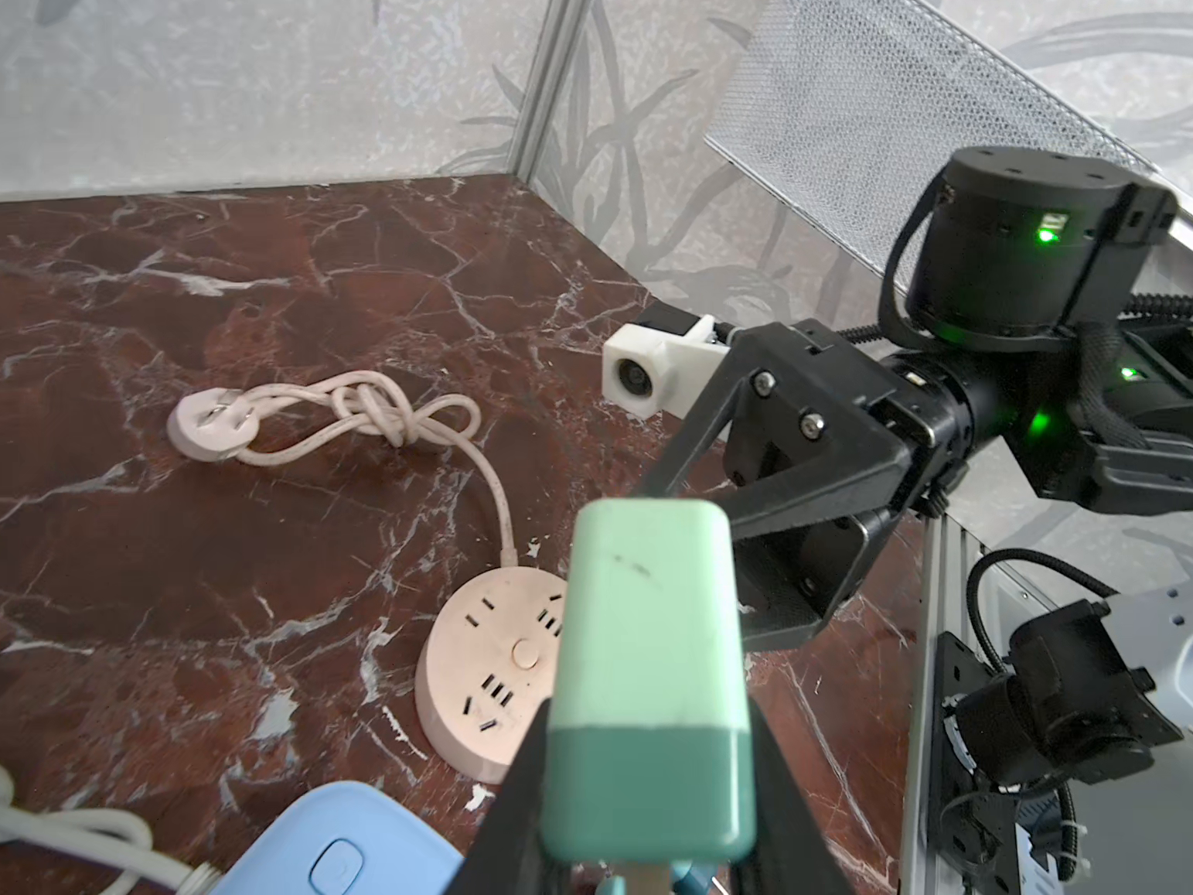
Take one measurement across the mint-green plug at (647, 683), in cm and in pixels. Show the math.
True size ≈ 2.5 cm
Edges: (556, 683), (745, 683)
Apparent size = 745 - 556 = 189 px
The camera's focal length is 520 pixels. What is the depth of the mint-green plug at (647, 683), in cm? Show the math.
Distance = focal length × true size / apparent size = 520 × 2.5 / 189 = 6.9 cm
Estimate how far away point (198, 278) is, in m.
0.37
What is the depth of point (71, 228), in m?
0.35
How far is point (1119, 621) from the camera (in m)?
0.34
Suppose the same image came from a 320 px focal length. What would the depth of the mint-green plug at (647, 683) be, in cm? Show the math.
Distance = focal length × true size / apparent size = 320 × 2.5 / 189 = 4.2 cm
